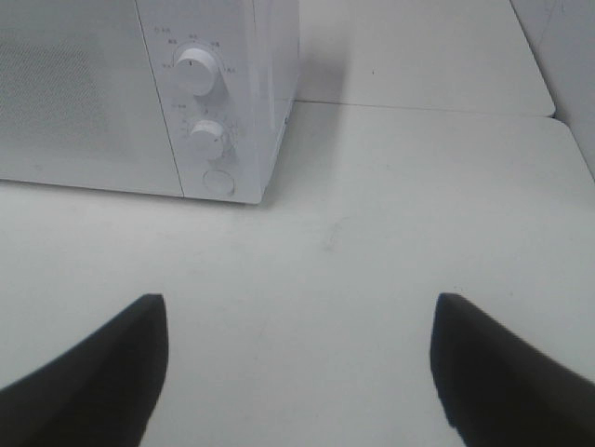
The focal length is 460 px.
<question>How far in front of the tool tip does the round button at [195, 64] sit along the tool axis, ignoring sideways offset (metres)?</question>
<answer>around 0.320 m</answer>
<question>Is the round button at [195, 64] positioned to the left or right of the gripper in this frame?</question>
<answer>left</answer>
